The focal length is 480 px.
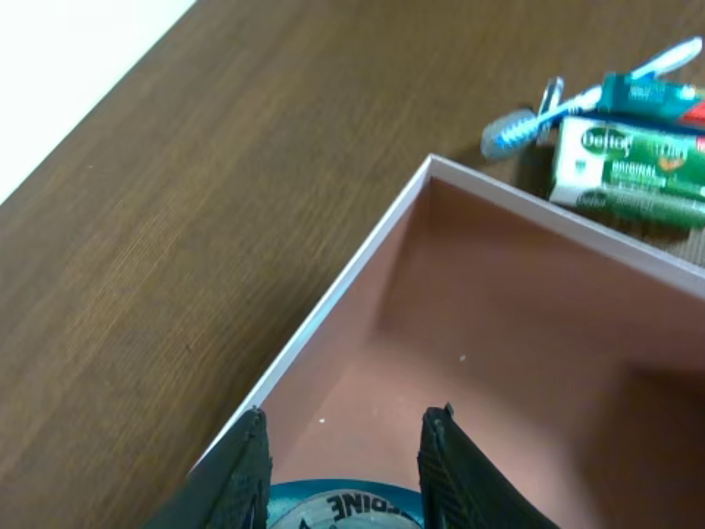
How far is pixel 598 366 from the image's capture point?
24.8 centimetres

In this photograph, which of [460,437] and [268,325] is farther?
[268,325]

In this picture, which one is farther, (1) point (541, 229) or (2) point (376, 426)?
(2) point (376, 426)

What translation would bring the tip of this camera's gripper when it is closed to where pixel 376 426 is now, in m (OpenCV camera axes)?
(0.014, 0.051, 0.154)

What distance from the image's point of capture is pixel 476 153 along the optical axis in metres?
0.329

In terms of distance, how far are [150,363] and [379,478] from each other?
0.148 meters

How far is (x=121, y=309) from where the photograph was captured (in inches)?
11.80

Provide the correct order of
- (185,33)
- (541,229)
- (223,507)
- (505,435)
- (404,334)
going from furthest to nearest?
(185,33)
(404,334)
(505,435)
(541,229)
(223,507)

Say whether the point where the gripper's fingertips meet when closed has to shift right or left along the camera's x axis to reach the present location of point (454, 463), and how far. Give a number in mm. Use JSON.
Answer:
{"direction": "right", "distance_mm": 17}

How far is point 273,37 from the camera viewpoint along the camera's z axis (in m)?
0.414

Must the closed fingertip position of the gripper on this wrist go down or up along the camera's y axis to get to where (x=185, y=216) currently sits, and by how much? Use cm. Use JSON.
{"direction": "up", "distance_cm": 6.7}

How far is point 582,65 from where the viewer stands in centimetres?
35.9

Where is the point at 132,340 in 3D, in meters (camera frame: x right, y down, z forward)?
(-0.134, 0.046, 0.289)

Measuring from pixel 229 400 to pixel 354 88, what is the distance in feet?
0.817

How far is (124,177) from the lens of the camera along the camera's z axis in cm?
35.3

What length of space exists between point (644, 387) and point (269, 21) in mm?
403

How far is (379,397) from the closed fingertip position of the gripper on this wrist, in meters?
0.165

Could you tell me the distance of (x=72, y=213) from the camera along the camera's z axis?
0.341 meters

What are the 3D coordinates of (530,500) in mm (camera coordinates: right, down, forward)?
(85, 112, 225)

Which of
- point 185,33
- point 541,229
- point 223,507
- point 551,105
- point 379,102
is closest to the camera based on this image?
point 223,507

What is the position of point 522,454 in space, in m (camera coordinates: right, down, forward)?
(0.084, 0.094, 0.235)

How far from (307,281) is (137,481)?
0.468 ft

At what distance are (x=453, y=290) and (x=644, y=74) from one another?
0.220 m

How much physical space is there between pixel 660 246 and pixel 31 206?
0.426 meters

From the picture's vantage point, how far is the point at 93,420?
0.267 meters

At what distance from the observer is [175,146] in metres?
0.363

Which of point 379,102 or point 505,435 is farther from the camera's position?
point 379,102
